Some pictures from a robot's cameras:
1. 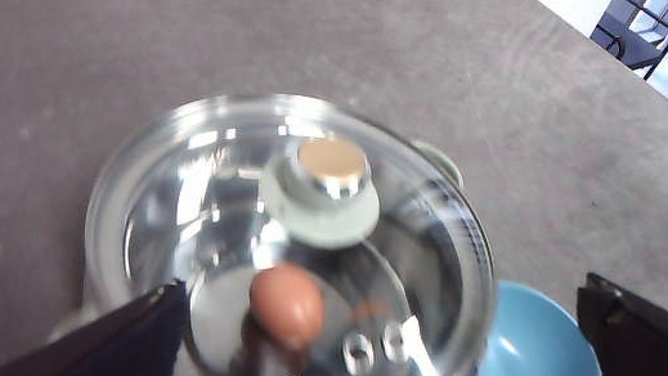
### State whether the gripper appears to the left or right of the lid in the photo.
Right

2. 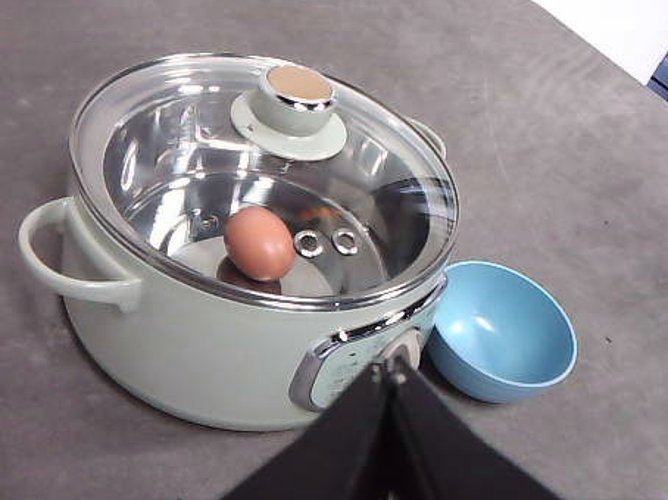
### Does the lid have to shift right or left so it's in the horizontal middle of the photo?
Right

